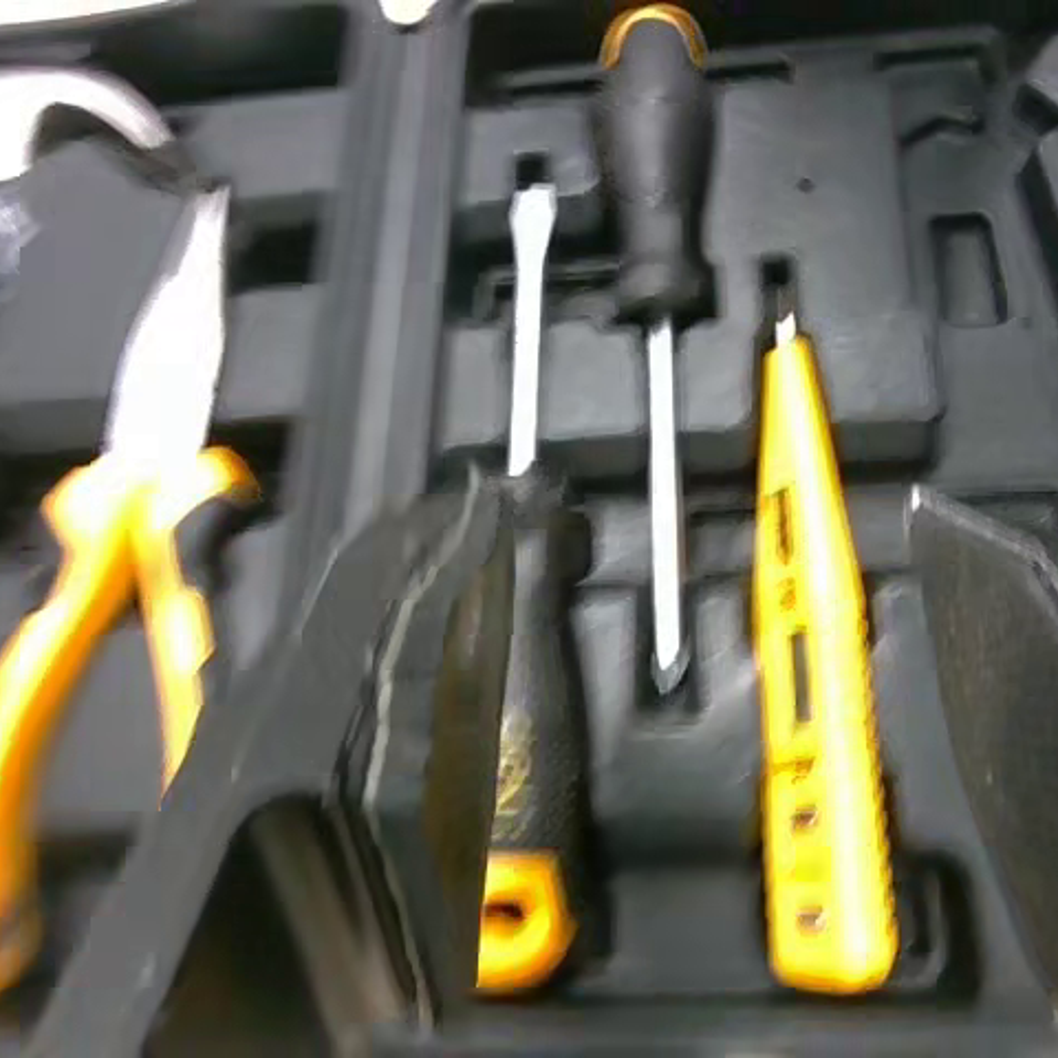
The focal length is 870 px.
Q1. In pixel coordinates with the origin at the top-left and y increasing downward, which has the larger y value: the screwdriver seen at (834, 935) or the yellow pliers seen at (137, 519)?
A1. the screwdriver

Q2. Suppose the yellow pliers seen at (137, 519) was accidentally set down in the screwdriver seen at (834, 935)'s spot. To return it, should it go left or right in this view?
A2. left

Q3. If a scanner read this picture from top to bottom, which of the screwdriver seen at (834, 935) or the yellow pliers seen at (137, 519) would get scanned first?
A3. the yellow pliers

Q4. If the yellow pliers seen at (137, 519) should be pushed away from the screwdriver seen at (834, 935), do the fingers go on its left or right side in the camera image?
A4. right

